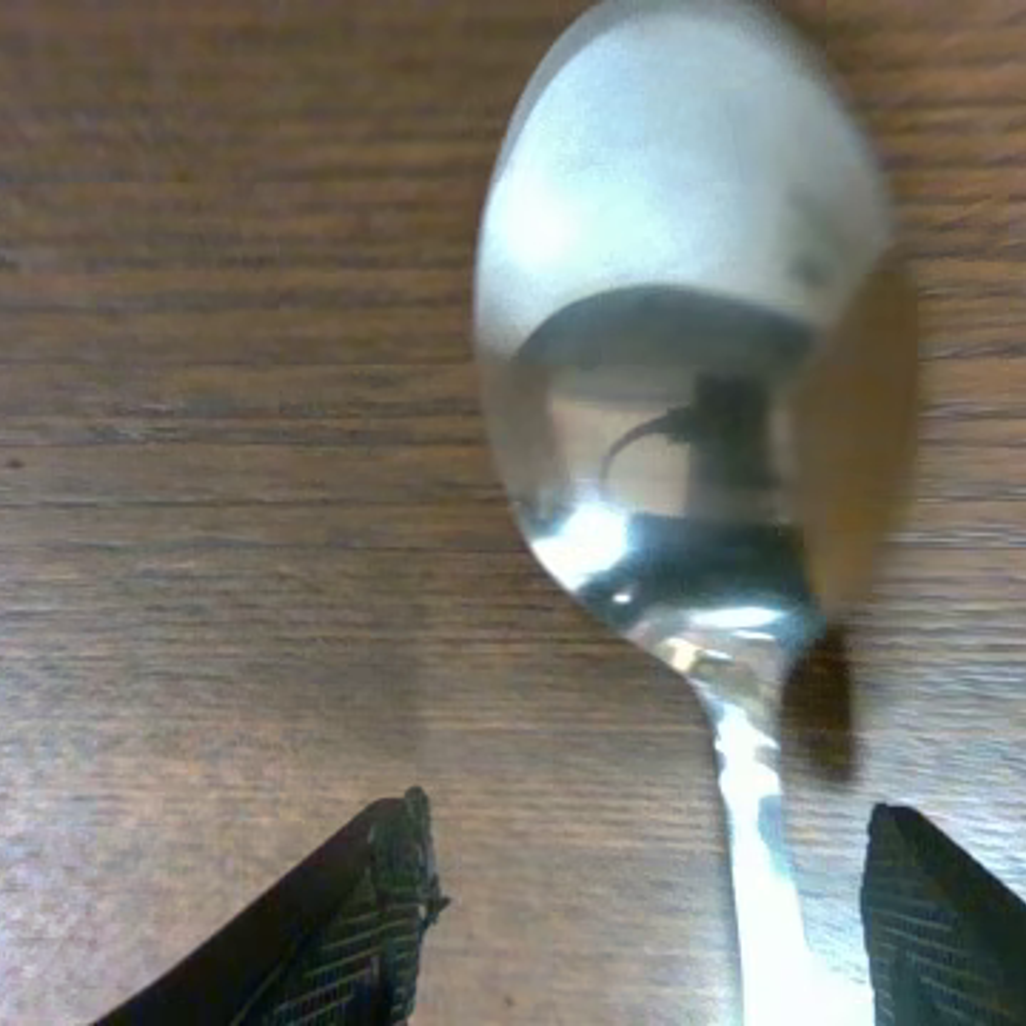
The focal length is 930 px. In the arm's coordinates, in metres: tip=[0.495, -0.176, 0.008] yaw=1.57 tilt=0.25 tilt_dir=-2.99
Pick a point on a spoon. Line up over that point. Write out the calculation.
Spoon: pixel (691, 289)
Where the gripper would land: (640, 774)
Error right in the picture ≈ 0.005 m
Error up in the picture ≈ 0.056 m
Picture right, in the arm's axes = (cos(yaw), sin(yaw)) = (cos(1.57), sin(1.57)) = (0.001, 1.000)
Picture up, in the arm's axes = (-sin(yaw), cos(yaw)) = (-1.000, 0.001)
Move = error right * picture right + error up * picture up = 0.005 * (0.001, 1.000) + 0.056 * (-1.000, 0.001) = (-0.056, 0.005) m
New position = tip + move = (0.495, -0.176) + (-0.056, 0.005) = (0.439, -0.171) m
Distance to move = sqrt((-0.056)^2 + 0.005^2) = 0.056 m
Lined up before the move (within 0.02 m)? 0.056 >= 0.02, so no
